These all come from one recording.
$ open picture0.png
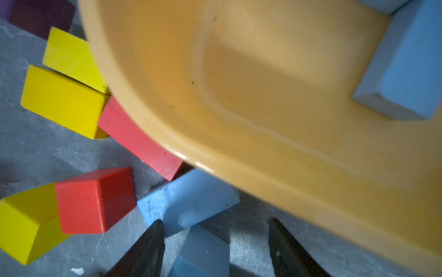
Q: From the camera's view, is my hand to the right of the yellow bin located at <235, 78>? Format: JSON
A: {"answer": false}
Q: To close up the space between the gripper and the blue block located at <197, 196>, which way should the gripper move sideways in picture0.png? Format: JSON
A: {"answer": "left"}
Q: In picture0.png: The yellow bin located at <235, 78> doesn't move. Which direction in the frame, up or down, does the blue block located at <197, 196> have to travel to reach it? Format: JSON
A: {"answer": "up"}
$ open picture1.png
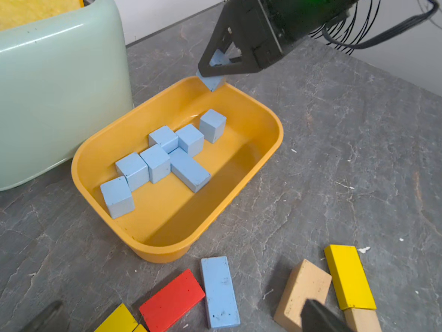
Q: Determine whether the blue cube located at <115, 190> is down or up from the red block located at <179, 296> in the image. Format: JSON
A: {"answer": "up"}
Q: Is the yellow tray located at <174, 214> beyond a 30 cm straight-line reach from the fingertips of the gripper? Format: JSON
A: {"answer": false}
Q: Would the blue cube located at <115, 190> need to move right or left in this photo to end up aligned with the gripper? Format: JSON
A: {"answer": "right"}
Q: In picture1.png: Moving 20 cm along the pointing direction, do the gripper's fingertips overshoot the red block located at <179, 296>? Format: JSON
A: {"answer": true}
